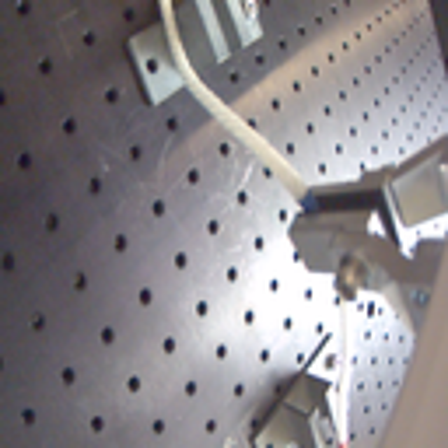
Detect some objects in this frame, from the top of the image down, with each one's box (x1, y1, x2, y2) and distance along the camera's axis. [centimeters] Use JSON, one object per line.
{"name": "gray metal bracket", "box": [126, 0, 262, 105], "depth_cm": 16.9}
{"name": "gray metal bracket", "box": [252, 336, 336, 448], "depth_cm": 22.2}

